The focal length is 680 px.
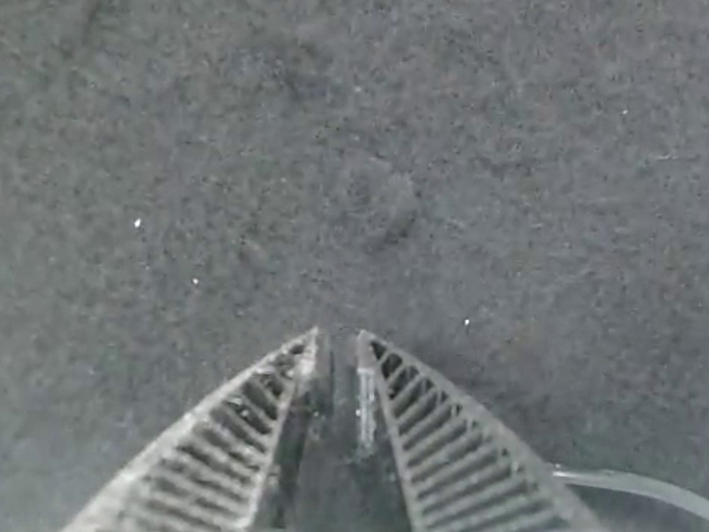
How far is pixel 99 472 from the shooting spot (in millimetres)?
132

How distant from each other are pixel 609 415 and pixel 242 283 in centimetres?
8.3

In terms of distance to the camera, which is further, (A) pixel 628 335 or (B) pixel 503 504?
(A) pixel 628 335

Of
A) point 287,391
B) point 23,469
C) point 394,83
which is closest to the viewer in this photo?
point 287,391

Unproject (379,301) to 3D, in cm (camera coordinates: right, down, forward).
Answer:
(0.5, 0.7, 14.3)

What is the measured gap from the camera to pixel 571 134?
15.5 cm

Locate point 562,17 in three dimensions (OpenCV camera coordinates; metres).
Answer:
(0.049, -0.059, 0.159)

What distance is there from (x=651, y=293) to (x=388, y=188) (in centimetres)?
6.4

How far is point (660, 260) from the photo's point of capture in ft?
0.500

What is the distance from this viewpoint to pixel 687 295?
0.500 ft

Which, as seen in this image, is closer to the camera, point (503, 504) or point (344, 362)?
point (503, 504)

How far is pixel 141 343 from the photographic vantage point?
0.136m

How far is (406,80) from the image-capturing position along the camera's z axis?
0.496ft

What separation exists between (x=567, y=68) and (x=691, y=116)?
33mm

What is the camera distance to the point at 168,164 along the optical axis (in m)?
0.142

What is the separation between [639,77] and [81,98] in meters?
0.124

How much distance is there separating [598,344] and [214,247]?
0.085 metres

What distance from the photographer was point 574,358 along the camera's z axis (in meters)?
0.147

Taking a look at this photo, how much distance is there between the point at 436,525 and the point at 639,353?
0.083 m

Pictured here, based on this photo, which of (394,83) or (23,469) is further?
(394,83)

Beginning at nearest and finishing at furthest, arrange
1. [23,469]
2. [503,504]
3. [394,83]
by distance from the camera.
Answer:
[503,504] → [23,469] → [394,83]

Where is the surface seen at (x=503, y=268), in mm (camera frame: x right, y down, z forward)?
(33, 0, 148)

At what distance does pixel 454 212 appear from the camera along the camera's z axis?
14.8cm
